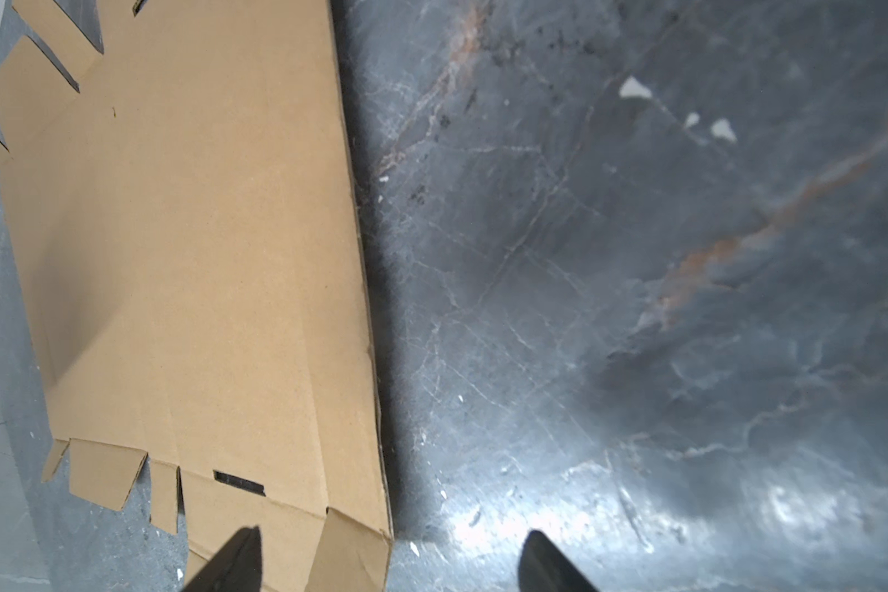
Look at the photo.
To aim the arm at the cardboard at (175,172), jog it 0.126 metres left and 0.068 metres up.
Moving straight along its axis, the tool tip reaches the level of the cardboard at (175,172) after 0.180 metres.
